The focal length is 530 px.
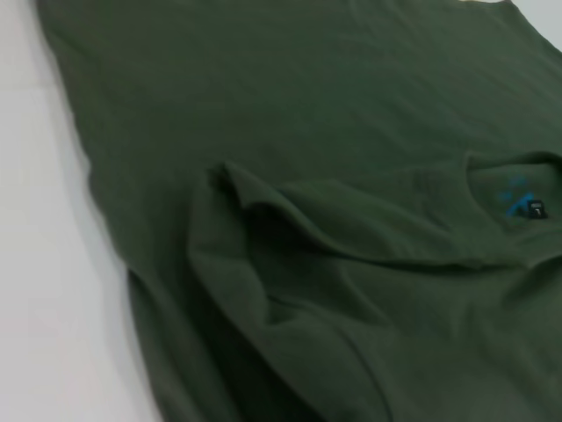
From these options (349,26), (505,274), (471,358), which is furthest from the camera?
(349,26)

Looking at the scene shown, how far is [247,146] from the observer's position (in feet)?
1.045

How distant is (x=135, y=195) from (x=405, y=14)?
365 mm

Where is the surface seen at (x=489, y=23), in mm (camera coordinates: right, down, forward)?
(223, -199, 562)

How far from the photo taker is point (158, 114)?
1.030 ft

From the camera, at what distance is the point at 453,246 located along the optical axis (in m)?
0.312

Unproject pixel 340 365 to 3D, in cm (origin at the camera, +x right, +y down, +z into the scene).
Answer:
(2.8, 6.5, 23.2)

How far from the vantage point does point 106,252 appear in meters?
0.243

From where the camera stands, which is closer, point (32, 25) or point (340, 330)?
point (340, 330)

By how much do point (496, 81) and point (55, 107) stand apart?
0.369 m

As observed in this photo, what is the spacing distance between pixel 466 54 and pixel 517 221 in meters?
0.213

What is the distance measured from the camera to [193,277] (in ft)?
0.799

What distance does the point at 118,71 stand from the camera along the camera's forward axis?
1.083 feet

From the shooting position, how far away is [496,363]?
26.1 centimetres

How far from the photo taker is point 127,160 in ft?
0.923

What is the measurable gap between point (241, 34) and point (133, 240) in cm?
21.8

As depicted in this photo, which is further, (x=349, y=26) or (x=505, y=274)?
(x=349, y=26)
